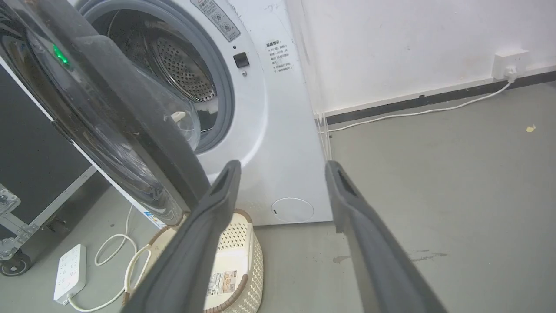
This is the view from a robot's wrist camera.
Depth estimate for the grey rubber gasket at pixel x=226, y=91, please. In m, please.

approx. 0.399 m

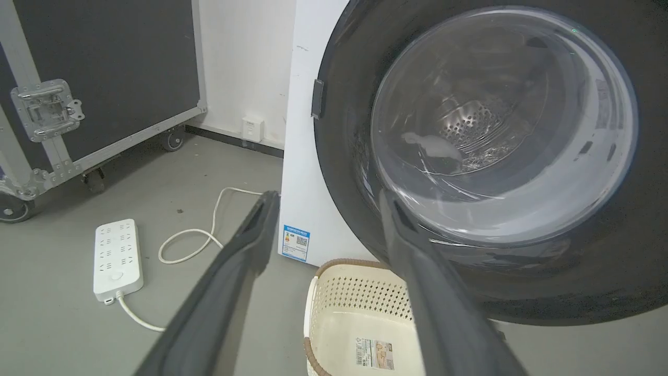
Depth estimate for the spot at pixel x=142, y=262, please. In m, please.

approx. 0.652 m

